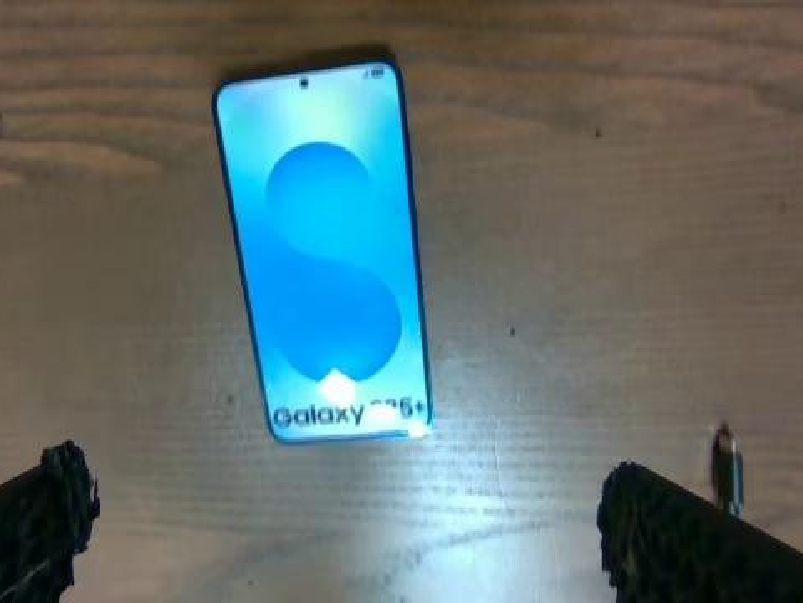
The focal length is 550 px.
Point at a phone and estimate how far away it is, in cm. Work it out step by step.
Location: (310, 124)
Endpoints: (305, 71), (343, 437)
Apparent span = √((343 − 305)² + (437 − 71)²) = 368 px
Actual span ≈ 15.4 cm
Depth = focal length × actual span / apparent span = 550 × 15.4 / 368 = 23.0 cm
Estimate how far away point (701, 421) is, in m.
0.24
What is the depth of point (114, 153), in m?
0.23
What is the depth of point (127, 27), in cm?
21.2
